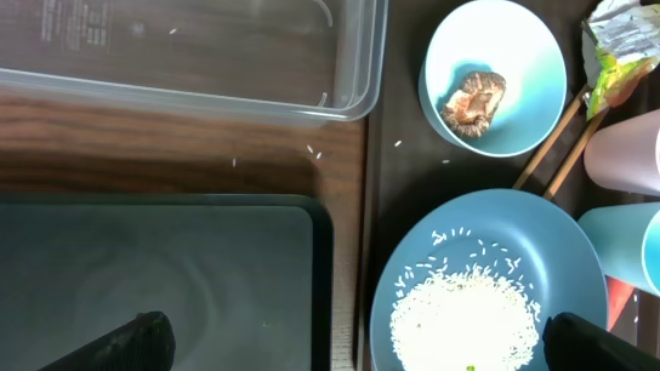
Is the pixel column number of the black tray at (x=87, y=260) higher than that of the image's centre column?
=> No.
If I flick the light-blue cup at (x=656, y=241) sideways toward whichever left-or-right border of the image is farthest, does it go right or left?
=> Left.
